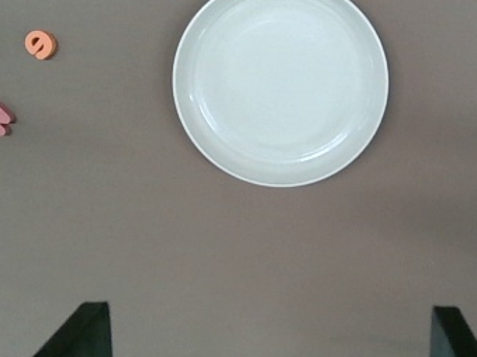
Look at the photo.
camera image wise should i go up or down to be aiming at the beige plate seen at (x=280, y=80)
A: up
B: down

A: up

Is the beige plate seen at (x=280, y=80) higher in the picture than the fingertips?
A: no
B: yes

B: yes

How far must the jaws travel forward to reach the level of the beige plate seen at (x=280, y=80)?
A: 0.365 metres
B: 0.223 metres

A: 0.365 metres

